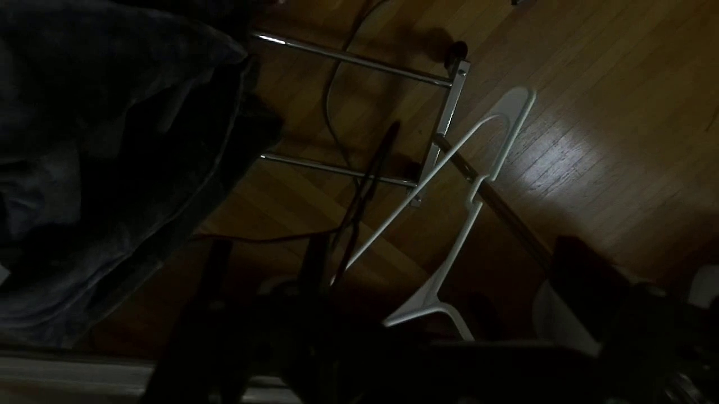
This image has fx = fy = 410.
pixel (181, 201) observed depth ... 54.1 centimetres
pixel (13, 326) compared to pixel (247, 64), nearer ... Pixel (13, 326)
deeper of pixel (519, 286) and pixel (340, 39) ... Pixel (519, 286)
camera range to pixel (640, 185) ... 127.1 centimetres
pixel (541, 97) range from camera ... 109.4 centimetres
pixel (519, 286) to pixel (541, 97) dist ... 62.0 centimetres
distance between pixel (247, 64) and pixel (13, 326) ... 64.3 centimetres
